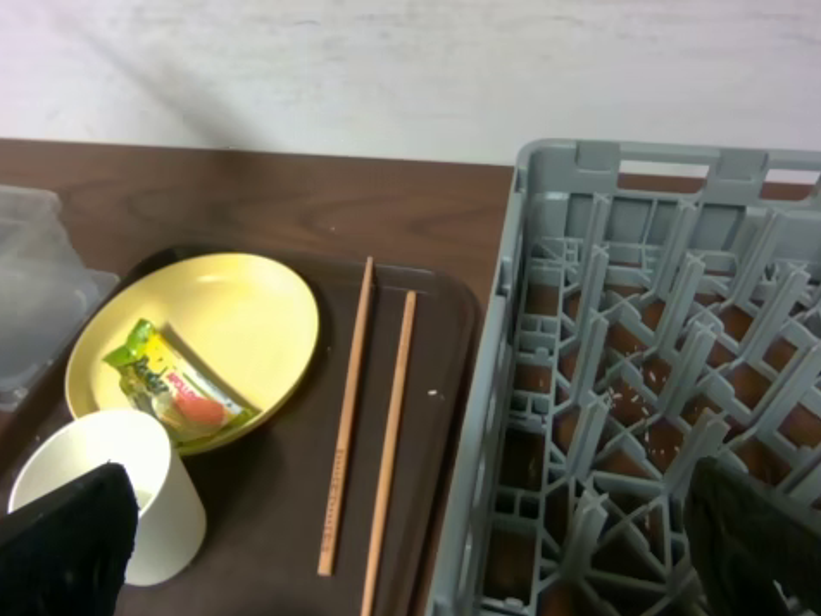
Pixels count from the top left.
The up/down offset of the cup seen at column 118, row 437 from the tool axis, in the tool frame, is 11.3 cm down.
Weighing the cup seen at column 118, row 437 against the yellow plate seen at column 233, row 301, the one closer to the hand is the cup.
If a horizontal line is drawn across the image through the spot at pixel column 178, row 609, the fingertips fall above it.
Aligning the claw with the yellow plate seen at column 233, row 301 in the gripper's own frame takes 13.7 cm to the left and 11.4 cm down.
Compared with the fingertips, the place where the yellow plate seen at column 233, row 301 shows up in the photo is higher.
